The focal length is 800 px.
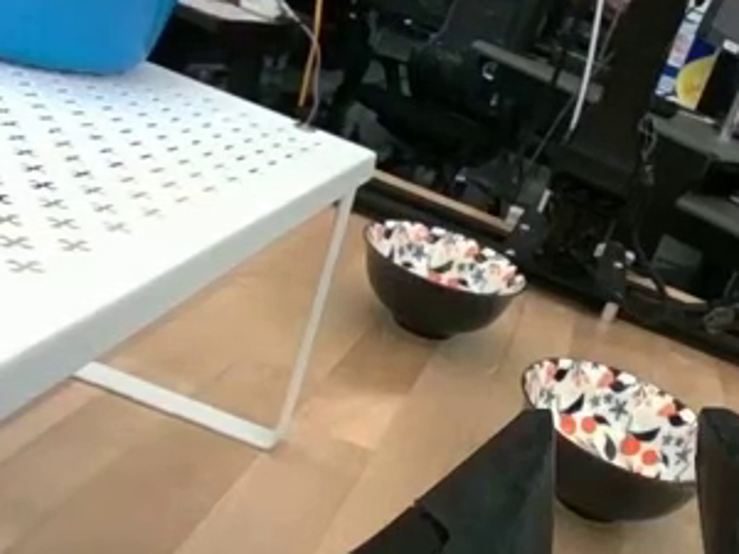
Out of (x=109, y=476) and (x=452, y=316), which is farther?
(x=452, y=316)

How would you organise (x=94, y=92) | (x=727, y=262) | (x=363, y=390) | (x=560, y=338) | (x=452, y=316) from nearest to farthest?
(x=94, y=92)
(x=363, y=390)
(x=452, y=316)
(x=560, y=338)
(x=727, y=262)

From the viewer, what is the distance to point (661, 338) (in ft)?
2.385

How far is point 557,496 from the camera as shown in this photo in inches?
16.06

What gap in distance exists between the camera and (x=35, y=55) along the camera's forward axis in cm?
28.8

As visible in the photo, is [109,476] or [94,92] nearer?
[94,92]

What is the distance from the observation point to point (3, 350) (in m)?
0.150

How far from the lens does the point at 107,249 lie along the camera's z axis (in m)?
0.196

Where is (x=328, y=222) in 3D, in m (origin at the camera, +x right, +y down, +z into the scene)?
(-0.032, -0.048, 0.734)

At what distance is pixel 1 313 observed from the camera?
0.161 m

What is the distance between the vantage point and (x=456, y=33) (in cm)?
294.9

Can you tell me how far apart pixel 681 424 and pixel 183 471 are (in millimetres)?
279

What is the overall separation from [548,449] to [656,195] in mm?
1076

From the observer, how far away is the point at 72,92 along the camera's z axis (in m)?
0.300

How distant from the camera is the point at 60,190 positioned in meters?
0.219

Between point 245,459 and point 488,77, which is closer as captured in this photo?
point 245,459

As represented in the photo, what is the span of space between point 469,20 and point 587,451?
2780 mm

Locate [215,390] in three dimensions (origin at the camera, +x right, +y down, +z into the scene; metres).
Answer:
(-0.078, 0.060, 0.444)

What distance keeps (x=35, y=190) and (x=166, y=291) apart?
4.4cm

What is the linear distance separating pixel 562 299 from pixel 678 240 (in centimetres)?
46.6

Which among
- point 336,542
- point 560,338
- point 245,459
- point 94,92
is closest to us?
point 94,92

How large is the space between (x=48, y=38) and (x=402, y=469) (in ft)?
0.832

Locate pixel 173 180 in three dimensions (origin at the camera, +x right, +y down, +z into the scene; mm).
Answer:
(-55, -28, 250)
